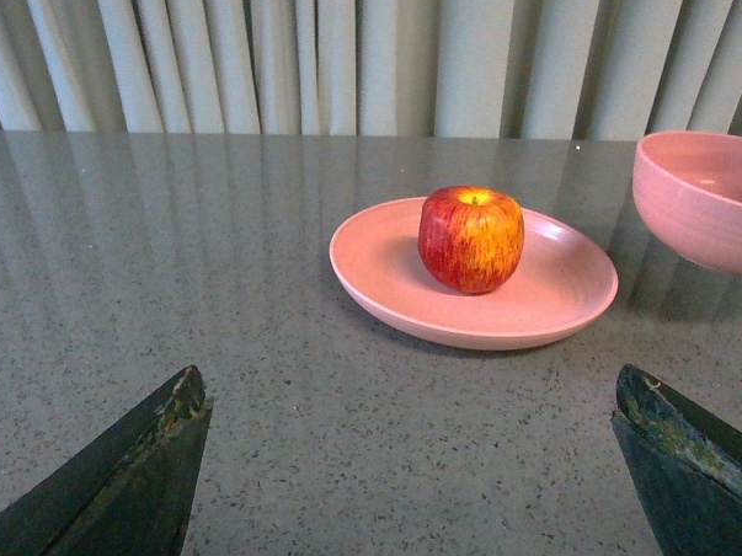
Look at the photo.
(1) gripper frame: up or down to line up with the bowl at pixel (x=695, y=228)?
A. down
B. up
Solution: A
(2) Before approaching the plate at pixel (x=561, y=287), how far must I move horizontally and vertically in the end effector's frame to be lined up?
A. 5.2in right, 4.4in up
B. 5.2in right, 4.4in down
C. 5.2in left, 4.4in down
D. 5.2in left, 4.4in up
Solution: B
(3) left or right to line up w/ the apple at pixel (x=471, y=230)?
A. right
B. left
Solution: A
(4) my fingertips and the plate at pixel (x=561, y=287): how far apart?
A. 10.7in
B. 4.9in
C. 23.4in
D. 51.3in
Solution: A
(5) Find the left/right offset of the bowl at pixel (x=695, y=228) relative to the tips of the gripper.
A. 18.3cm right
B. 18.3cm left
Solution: A
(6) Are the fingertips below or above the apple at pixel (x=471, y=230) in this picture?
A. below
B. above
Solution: A
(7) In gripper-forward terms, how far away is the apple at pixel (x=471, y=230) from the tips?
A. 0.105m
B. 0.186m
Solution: B
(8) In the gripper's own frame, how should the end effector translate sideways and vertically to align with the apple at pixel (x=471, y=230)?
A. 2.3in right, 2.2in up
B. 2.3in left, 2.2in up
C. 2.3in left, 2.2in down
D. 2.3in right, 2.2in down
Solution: D
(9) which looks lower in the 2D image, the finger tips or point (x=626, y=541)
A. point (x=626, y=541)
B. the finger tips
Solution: A
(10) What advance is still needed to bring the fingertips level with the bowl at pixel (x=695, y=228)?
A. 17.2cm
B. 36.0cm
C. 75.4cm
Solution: A
